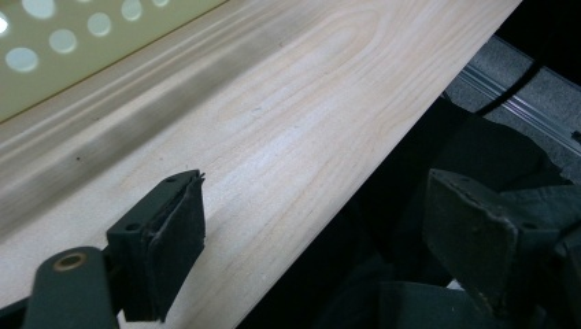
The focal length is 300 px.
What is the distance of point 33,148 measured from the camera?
0.114 metres

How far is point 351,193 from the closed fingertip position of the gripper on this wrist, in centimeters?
2.2

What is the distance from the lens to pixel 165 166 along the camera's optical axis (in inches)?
4.71

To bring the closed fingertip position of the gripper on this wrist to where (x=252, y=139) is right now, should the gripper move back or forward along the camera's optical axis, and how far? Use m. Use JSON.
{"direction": "forward", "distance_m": 0.018}

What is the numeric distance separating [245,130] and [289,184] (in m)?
0.032

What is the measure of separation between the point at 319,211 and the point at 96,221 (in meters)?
0.083

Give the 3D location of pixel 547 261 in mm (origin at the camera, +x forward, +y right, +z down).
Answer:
(61, 53, 20)

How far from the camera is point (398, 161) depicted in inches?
11.09

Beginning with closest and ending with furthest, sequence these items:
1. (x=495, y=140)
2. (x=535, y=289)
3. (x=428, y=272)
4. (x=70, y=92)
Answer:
1. (x=535, y=289)
2. (x=70, y=92)
3. (x=428, y=272)
4. (x=495, y=140)

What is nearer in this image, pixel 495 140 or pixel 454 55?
pixel 454 55

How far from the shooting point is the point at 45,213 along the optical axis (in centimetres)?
10.5

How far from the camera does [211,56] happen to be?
0.149 m

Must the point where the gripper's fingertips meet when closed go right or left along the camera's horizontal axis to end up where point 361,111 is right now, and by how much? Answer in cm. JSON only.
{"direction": "right", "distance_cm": 2.5}

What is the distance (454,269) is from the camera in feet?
0.268

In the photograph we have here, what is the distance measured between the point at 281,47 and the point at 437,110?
21.7 centimetres

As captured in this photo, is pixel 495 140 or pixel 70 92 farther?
pixel 495 140

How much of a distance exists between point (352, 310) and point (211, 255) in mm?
136

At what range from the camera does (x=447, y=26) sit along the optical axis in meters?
0.191

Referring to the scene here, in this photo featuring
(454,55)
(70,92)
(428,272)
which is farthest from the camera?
(428,272)

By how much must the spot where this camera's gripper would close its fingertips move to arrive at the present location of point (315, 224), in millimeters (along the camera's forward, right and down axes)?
(5, 0, 16)

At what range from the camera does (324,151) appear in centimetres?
13.4

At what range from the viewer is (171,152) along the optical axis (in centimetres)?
12.3

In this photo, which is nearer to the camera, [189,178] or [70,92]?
[189,178]

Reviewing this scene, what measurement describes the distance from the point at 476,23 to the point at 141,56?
20.8cm

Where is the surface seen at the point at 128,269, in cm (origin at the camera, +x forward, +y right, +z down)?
(6.2, -3.4, 2.2)

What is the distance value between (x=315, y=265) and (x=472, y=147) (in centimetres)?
19.2

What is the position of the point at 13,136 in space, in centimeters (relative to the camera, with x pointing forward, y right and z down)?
(11.5, -10.8, -1.1)
